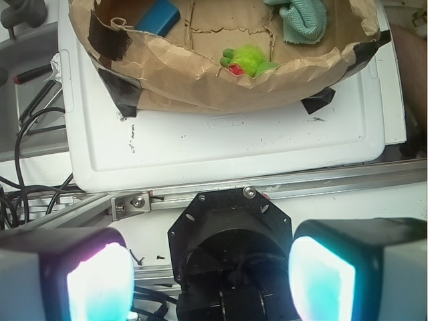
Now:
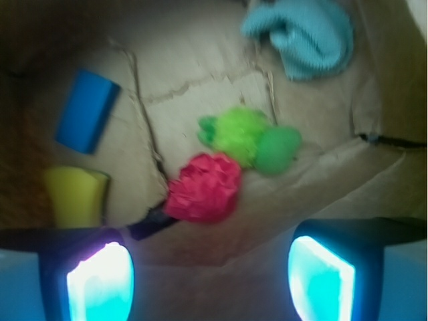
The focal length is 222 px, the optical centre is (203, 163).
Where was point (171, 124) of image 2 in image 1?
[205, 48]
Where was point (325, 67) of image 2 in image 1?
[306, 32]
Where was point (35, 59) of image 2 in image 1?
out of view
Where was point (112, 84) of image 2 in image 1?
[177, 11]
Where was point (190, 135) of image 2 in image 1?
[216, 58]
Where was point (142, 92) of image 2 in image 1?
[192, 24]
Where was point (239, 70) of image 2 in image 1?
[256, 28]
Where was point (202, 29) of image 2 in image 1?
out of view
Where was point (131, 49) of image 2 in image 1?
out of view
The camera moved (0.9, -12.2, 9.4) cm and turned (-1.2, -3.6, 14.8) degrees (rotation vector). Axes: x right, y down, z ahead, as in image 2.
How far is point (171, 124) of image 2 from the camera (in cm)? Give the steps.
Match in image 1: (205, 48)
Lens distortion: small
Without the rotation = (205, 48) rotated by (1.2, 3.6, -14.8) degrees = (189, 44)
Parallax in y = 44 - 124 = -80 px
Pixels from centre = 44 - 163 = -119 px
Depth = (focal length * move down - pixels from centre * move ahead) / parallax = (222 * (-12.2) - (-119) * 9.4) / (-80) = (-2708.4 - (-1118.6)) / (-80) = -1589.8 / (-80) = 19.9 cm
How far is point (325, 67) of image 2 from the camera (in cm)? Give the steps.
Match in image 1: (306, 32)
Lens distortion: too large to triangulate
Estimated depth ~ 14.9 cm
